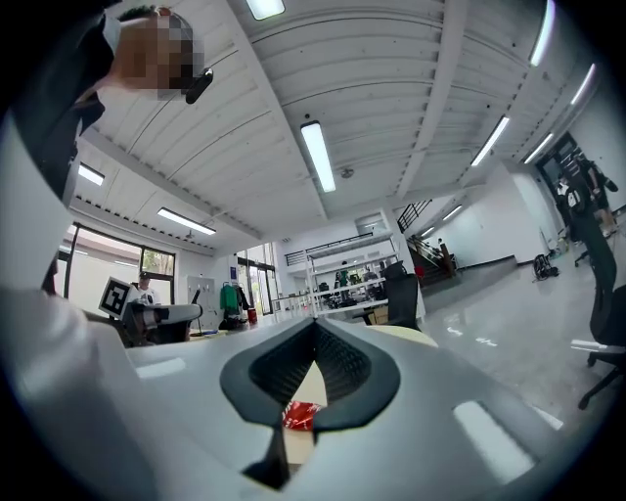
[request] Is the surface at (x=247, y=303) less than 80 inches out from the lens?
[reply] No.
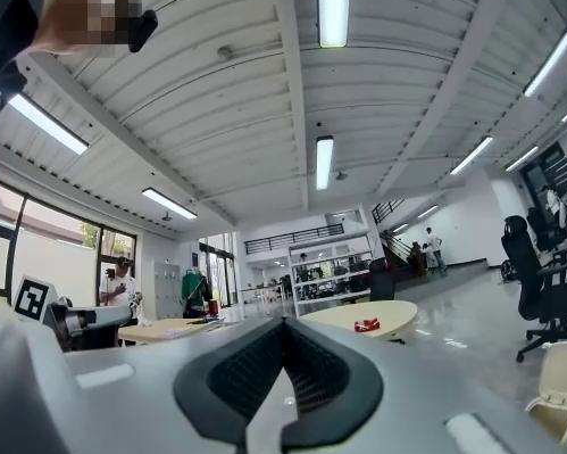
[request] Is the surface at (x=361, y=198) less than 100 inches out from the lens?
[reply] No.
